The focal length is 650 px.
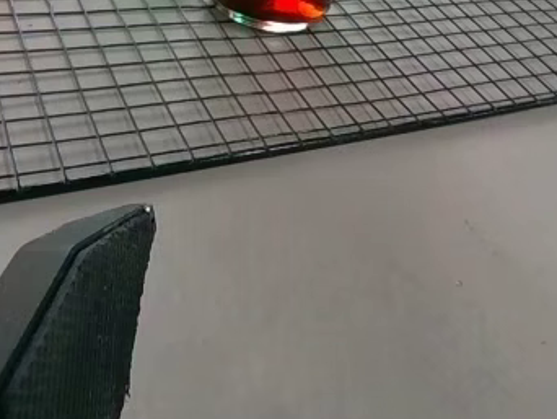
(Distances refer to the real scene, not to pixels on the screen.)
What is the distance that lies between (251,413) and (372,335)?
38 millimetres

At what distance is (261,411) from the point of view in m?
0.146

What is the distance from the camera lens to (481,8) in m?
0.310

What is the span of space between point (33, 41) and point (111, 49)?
1.00 inches

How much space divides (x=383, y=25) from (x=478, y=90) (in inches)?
2.13

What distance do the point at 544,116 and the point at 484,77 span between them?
30 mm

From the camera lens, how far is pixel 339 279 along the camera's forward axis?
0.580ft

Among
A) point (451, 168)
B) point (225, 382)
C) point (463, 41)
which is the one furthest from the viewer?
point (463, 41)

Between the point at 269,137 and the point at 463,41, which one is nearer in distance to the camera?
the point at 269,137

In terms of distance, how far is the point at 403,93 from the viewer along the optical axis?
0.800 ft

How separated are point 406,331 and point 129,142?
0.318ft

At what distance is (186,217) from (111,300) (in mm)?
95

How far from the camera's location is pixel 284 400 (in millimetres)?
149

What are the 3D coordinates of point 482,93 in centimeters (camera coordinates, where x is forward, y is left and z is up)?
(25.4, -8.3, 4.7)

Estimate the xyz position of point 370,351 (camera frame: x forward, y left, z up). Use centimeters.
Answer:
(16.2, -2.3, -3.5)

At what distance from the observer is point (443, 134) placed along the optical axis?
0.232m

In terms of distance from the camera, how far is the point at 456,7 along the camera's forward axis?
30.7 cm

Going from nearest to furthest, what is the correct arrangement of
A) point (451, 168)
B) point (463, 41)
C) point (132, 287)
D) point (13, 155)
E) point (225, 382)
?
point (132, 287) < point (225, 382) < point (13, 155) < point (451, 168) < point (463, 41)

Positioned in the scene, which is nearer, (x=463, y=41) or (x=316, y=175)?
(x=316, y=175)

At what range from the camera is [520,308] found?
0.592 feet

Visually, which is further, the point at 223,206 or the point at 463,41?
the point at 463,41

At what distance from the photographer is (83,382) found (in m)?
0.076

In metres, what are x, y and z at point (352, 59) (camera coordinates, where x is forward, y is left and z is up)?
(0.255, -0.030, 0.060)
